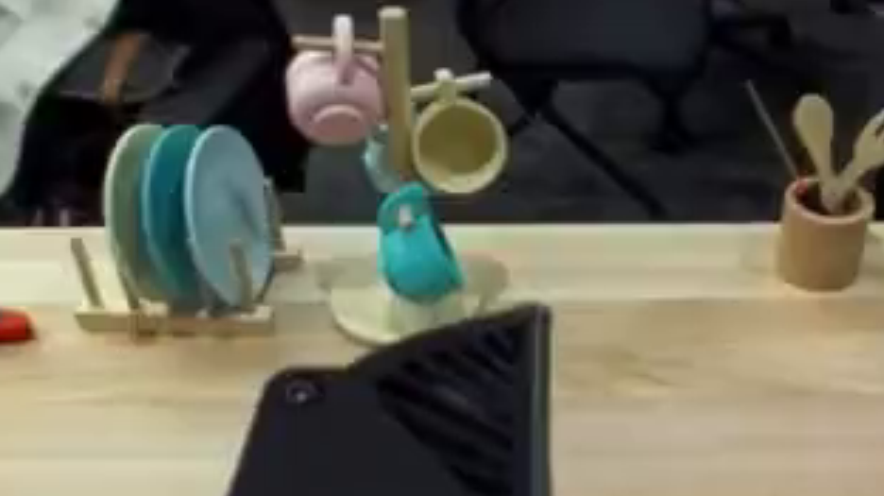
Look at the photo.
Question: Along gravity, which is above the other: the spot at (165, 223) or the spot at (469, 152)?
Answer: the spot at (469, 152)

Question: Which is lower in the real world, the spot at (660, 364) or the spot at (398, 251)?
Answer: the spot at (660, 364)

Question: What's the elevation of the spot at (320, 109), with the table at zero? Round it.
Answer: 6 in

